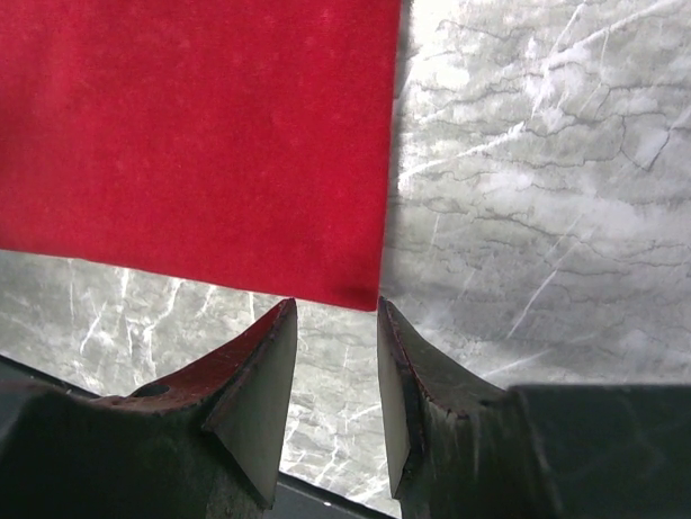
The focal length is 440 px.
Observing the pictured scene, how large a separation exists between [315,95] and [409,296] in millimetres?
82

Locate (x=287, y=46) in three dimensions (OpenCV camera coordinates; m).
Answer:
(-0.020, -0.073, 0.151)

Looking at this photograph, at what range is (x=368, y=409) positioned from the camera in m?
0.201

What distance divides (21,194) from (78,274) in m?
0.048

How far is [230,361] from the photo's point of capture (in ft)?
0.304

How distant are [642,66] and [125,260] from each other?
0.725 feet

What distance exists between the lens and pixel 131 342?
0.246m

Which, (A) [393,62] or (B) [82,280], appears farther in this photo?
(B) [82,280]

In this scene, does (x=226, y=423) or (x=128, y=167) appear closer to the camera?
(x=226, y=423)

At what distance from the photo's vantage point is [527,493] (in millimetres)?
33

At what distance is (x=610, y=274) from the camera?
142 millimetres

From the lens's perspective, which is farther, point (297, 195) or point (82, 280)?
point (82, 280)

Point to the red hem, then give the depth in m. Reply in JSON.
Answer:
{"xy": [184, 124], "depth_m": 0.178}

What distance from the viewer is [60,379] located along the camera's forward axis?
11.36 inches

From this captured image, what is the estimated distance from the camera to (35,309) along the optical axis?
0.268 metres

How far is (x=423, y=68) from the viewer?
0.140 meters

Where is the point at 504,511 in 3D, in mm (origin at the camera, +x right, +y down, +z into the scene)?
(14, 22, 37)

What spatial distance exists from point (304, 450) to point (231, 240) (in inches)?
4.58
